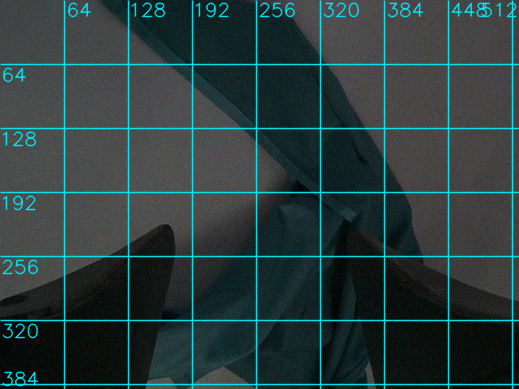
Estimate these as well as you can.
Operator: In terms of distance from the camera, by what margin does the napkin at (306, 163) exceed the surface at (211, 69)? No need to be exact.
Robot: 5cm
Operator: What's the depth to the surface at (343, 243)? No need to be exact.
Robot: 32cm
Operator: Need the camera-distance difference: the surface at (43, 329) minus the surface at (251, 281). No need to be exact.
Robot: -19cm
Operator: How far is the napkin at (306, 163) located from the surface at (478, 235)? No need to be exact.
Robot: 38cm
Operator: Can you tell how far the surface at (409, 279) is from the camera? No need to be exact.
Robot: 9cm
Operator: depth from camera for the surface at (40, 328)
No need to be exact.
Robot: 6cm
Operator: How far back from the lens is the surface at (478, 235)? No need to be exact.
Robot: 51cm
